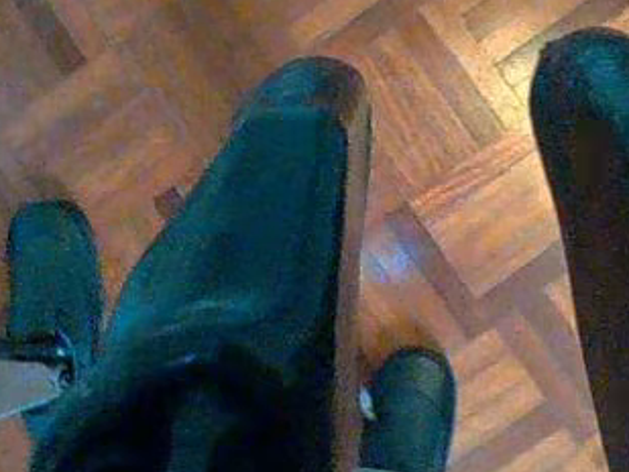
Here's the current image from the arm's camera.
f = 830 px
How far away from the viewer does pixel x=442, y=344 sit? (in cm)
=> Approx. 68.9 centimetres.
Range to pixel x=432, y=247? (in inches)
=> Approx. 26.9 inches.
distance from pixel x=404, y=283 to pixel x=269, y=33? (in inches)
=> Approx. 9.3 inches.
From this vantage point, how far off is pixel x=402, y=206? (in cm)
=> Approx. 68.5 centimetres.
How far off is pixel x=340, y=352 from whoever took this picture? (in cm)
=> Approx. 7.3 centimetres.
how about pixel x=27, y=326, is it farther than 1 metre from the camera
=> Nope.
